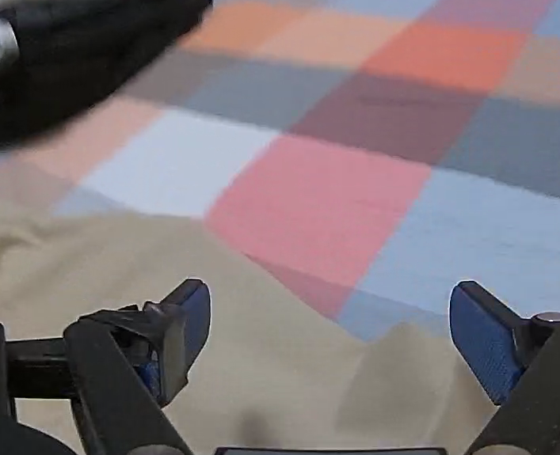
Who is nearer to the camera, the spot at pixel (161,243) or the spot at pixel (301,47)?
The spot at pixel (161,243).

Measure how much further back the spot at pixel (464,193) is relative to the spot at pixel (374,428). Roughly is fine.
10 centimetres.

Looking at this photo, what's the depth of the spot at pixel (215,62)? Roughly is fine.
48 centimetres.

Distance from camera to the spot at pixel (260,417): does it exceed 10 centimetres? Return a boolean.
True

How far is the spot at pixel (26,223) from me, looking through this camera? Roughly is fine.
31 centimetres.

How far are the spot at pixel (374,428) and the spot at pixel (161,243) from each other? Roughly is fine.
14 centimetres.

